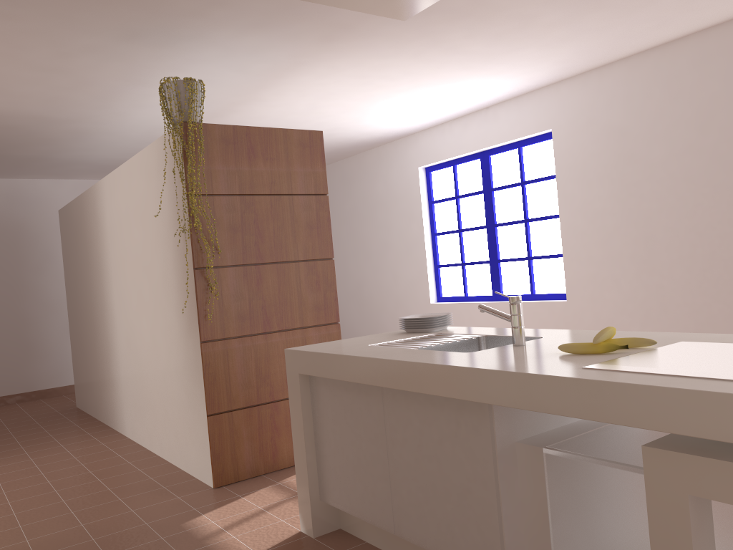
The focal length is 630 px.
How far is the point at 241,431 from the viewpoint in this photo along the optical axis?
355cm

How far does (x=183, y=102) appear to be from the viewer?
341 cm

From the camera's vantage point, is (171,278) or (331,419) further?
(171,278)

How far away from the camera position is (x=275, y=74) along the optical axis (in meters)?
4.34

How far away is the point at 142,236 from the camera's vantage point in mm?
4174

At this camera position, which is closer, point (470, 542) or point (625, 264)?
point (470, 542)

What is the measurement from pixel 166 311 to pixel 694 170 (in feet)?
11.9

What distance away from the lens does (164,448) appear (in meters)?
4.13

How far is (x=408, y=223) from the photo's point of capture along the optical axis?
686 centimetres

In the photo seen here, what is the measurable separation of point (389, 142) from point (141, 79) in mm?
3282

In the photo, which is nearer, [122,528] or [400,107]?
[122,528]

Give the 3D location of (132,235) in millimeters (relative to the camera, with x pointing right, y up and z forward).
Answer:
(-1601, 267, 4348)

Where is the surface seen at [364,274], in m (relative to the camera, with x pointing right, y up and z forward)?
(-0.02, 0.00, 7.60)

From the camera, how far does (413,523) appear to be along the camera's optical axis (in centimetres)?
218

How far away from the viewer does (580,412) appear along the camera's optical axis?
1.53 meters

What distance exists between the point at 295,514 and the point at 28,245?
5674mm

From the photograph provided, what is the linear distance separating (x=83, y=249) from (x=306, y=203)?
279 cm

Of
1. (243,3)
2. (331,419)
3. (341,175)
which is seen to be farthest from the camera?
(341,175)

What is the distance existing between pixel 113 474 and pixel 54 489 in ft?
1.09

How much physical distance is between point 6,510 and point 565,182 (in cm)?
446

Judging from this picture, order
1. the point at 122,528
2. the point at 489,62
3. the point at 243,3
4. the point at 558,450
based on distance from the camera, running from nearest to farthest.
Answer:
the point at 558,450
the point at 122,528
the point at 243,3
the point at 489,62

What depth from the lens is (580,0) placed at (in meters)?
3.53

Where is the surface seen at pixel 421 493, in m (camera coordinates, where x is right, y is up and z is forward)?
(0.19, -0.73, 2.13)
